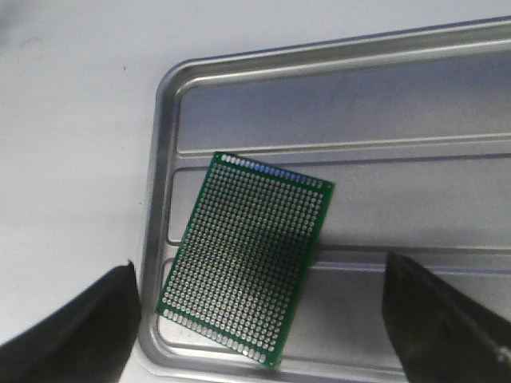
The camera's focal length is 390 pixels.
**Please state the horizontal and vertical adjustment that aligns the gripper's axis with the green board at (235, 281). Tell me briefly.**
Shift 0.011 m to the left and 0.033 m down.

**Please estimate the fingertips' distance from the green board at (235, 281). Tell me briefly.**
0.062 m from the fingertips.

